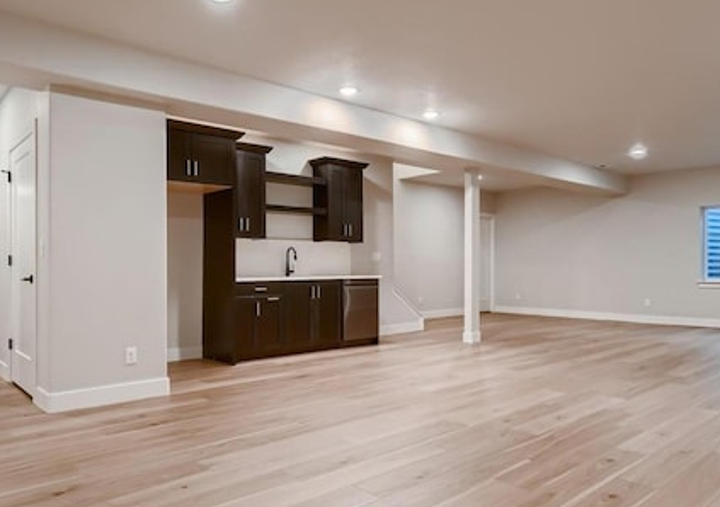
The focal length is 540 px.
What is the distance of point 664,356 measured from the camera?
5.93 m

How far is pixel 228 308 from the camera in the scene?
18.3 feet

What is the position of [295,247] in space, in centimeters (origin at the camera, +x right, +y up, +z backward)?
(-84, 7, -693)

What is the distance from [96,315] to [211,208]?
2.33 m

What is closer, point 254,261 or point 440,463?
point 440,463

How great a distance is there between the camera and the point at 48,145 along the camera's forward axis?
3745 mm

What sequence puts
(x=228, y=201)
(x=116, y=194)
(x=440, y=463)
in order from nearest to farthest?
(x=440, y=463)
(x=116, y=194)
(x=228, y=201)

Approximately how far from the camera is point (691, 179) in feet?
29.8

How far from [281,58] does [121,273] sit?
2.02 metres

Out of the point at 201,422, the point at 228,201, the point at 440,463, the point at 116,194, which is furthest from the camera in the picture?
the point at 228,201

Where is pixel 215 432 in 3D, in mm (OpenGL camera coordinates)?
(-875, -1086, -3178)

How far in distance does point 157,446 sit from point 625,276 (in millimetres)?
9124

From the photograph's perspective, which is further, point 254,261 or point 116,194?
point 254,261

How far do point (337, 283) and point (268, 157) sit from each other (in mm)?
1759

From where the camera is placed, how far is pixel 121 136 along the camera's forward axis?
4.06 meters

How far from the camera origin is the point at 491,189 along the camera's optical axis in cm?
1141

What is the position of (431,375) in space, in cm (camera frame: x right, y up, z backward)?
(67, -114, -499)

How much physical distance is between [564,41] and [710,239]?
22.0ft

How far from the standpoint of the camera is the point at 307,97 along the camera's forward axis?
495 cm

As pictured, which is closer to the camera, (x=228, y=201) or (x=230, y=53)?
(x=230, y=53)

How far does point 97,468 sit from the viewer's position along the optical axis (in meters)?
2.60

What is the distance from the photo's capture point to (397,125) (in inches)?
228

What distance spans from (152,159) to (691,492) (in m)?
4.02
